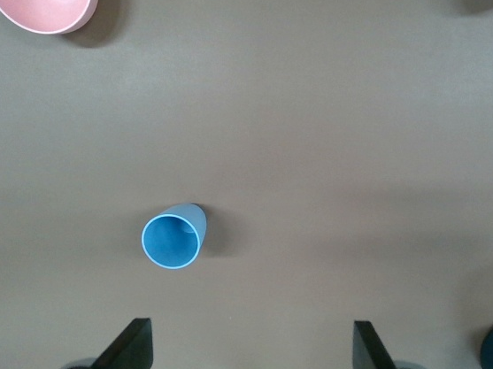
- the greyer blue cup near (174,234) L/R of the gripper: left
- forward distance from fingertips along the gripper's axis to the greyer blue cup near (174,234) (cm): 38
